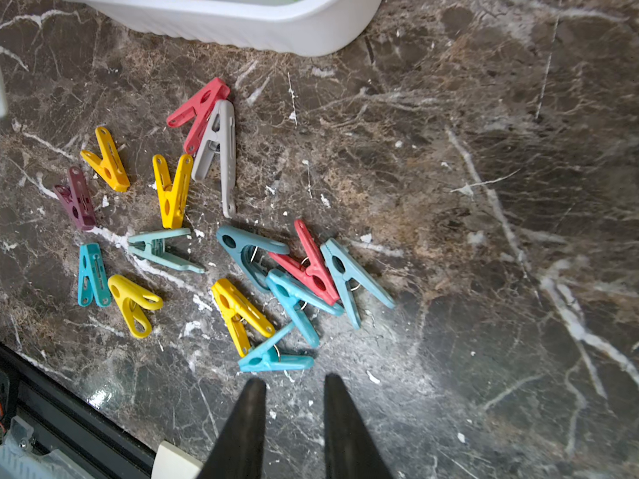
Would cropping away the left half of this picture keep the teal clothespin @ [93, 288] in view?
No.

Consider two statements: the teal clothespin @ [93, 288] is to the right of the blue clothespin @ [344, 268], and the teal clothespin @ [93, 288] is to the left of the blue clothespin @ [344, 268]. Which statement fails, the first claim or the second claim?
The first claim.

